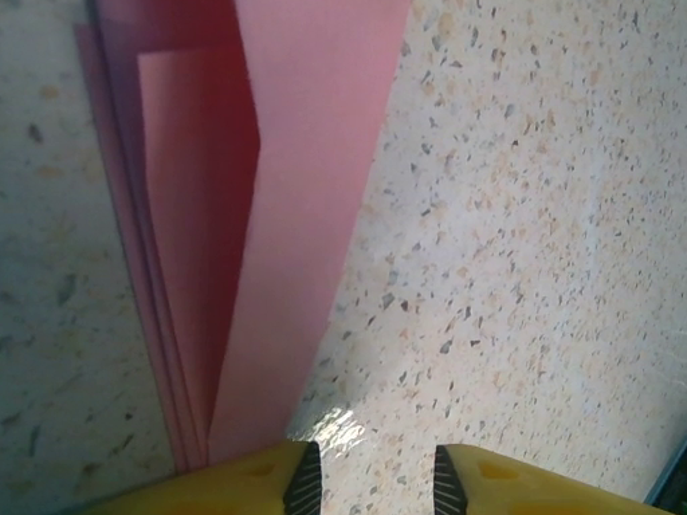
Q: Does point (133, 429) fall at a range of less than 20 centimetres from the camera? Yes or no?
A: Yes
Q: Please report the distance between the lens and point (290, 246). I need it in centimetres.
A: About 7.7 centimetres
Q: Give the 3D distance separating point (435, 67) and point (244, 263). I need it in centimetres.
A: About 5.1 centimetres
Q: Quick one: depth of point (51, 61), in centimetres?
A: About 5.6 centimetres
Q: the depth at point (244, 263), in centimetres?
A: About 7.3 centimetres
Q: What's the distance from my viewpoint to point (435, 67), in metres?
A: About 0.095 metres
